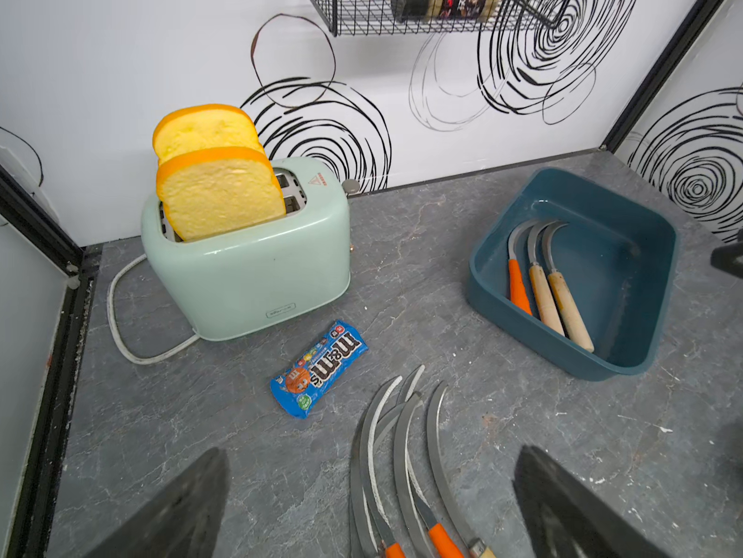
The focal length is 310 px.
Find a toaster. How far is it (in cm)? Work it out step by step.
Position in the image: (248, 277)
Edge pixels: (158, 276), (349, 222)
Size in pixels = sqrt((349 - 158)^2 + (276 - 222)^2) = 198 px
Real size ≈ 20.7 cm
Distance from the camera = focal length * real size / size in pixels = 310 * 20.7 / 198 = 32.4 cm
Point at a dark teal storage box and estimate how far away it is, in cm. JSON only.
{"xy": [616, 245], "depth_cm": 57.7}
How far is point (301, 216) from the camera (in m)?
0.342
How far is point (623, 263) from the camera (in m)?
0.553
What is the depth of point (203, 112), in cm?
30.0
